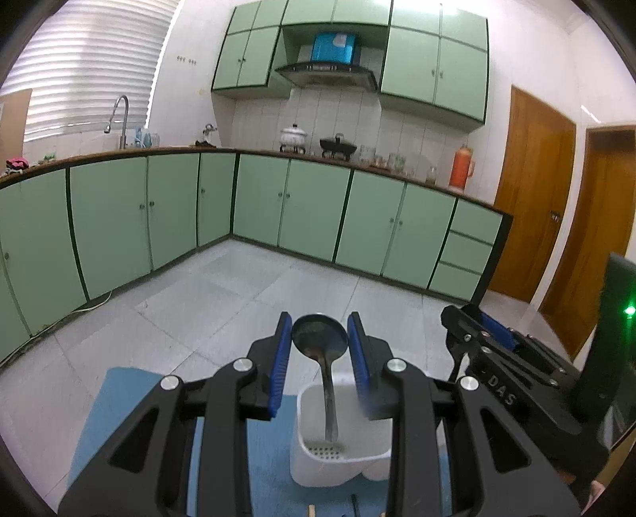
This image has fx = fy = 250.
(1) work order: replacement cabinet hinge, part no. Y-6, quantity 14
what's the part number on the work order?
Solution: Y-6
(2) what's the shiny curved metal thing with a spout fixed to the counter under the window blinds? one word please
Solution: faucet
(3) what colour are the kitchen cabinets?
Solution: the cabinets are light green.
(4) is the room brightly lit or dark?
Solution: brightly lit
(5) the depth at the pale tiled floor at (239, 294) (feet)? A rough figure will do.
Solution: about 4 ft
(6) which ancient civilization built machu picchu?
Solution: the inca
